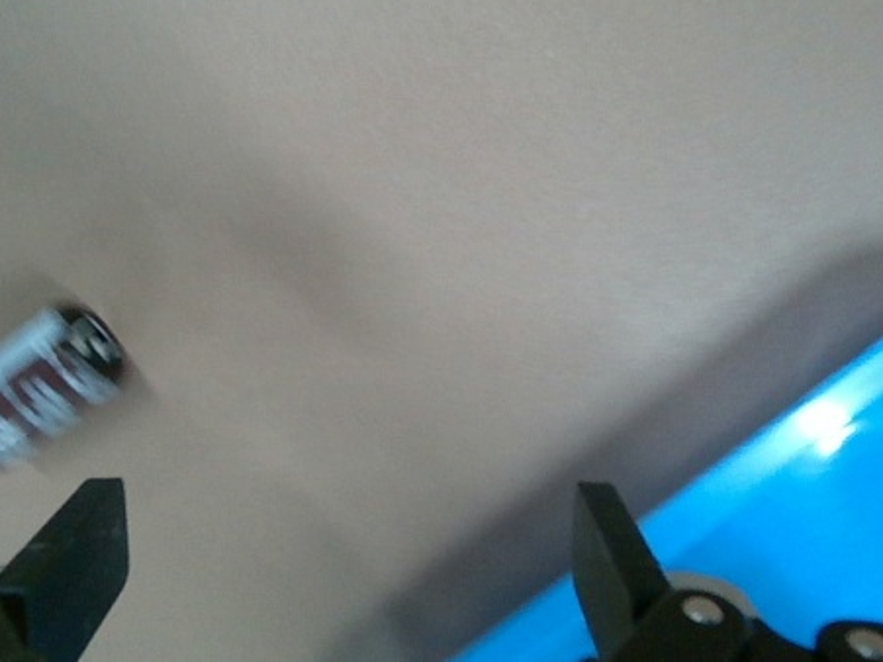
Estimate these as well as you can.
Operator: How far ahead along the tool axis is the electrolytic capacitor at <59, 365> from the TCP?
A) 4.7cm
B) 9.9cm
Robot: A) 4.7cm
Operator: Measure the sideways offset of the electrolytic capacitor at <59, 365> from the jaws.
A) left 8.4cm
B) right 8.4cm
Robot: A) left 8.4cm
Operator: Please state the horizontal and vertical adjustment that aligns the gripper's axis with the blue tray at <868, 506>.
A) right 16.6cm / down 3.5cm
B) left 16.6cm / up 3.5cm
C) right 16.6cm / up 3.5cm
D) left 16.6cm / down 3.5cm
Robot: A) right 16.6cm / down 3.5cm
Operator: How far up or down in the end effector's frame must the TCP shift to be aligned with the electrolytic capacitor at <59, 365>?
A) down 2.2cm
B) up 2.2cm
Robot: B) up 2.2cm
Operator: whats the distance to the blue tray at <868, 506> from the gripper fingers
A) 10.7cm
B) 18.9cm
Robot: B) 18.9cm
